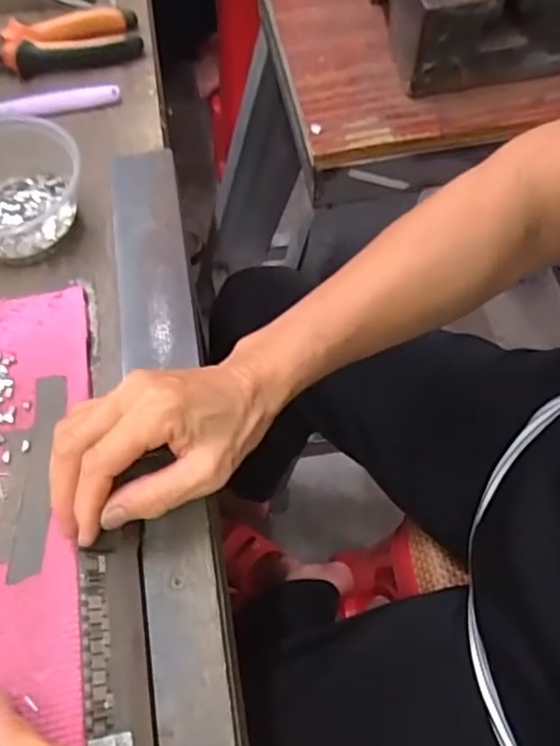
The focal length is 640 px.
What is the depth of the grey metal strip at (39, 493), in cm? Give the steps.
Opposite edges: (56, 375), (22, 580)
Actual size ≈ 12.1 cm
Apparent size = √((56 − 22)² + (580 − 375)²) = 208 px
Distance = focal length × actual size / apparent size = 640 × 12.1 / 208 = 37.2 cm
